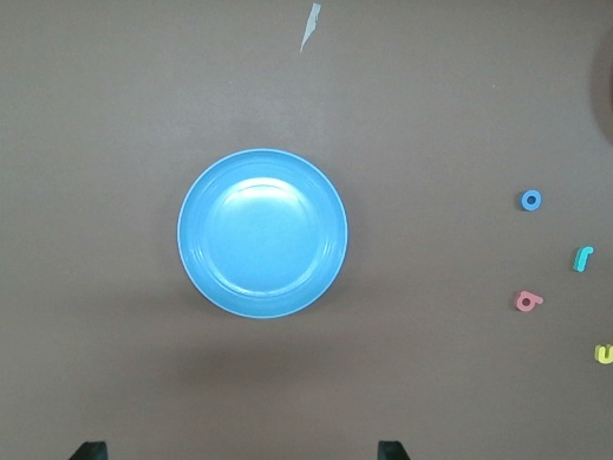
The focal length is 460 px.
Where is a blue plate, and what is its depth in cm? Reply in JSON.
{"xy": [262, 233], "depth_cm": 55.3}
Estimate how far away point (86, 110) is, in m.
0.523
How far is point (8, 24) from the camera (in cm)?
50.4
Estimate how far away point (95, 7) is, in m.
0.505
